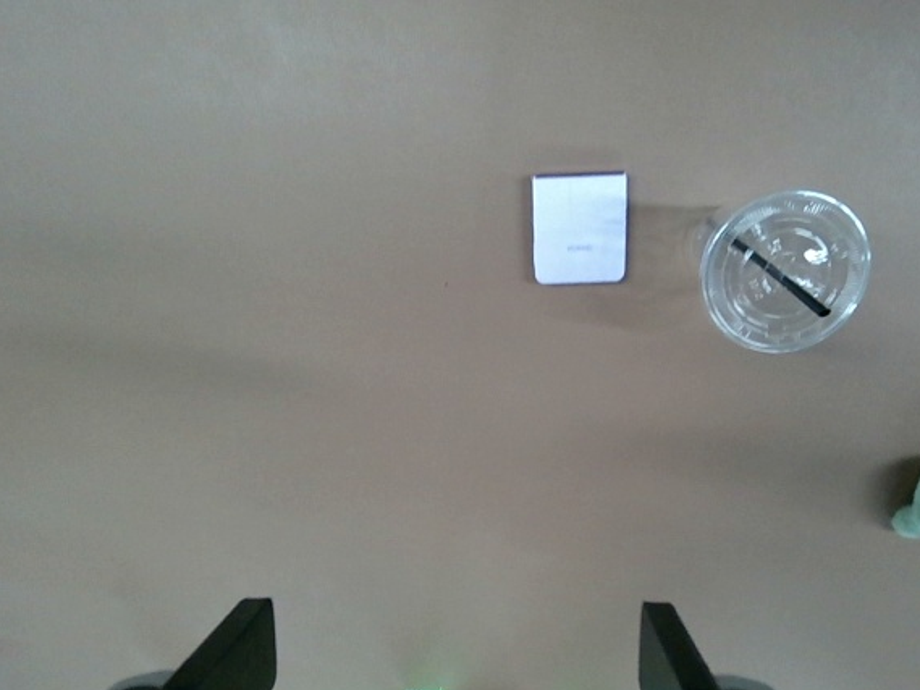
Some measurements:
Shift the hand to face the straw at 807,298: how much over and up or down?
That's 18.1 centimeters right and 8.9 centimeters up.
how much further forward from the gripper tips to the straw at 807,298
Something like 19.2 centimeters.
